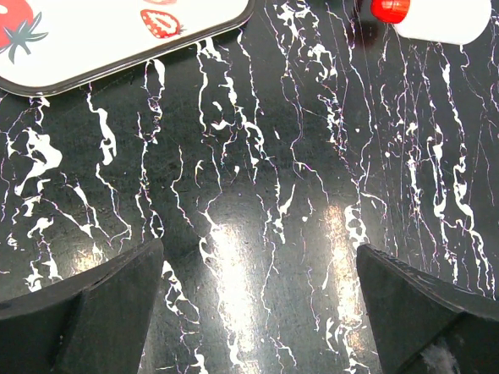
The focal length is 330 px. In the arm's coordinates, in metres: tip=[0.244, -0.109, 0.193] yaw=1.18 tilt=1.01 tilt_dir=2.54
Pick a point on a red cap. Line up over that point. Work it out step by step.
Red cap: at (387, 14)
Going straight down, the gripper lands at: (204, 244)
Gap right in the image ≈ 0.195 m
Gap up in the image ≈ 0.264 m
Image right, in the arm's axes = (cos(yaw), sin(yaw)) = (cos(1.18), sin(1.18)) = (0.381, 0.925)
Image up, in the arm's axes = (-sin(yaw), cos(yaw)) = (-0.925, 0.381)
Move = gap right × image right + gap up × image up = 0.195 × (0.381, 0.925) + 0.264 × (-0.925, 0.381) = (-0.170, 0.281) m
New position = tip + move = (0.244, -0.109) + (-0.170, 0.281) = (0.074, 0.172) m
Length of the move = √((-0.170)² + 0.281²) = 0.328 m
Lined up before moving (within 0.02 m)? 0.328 ≥ 0.02, so no
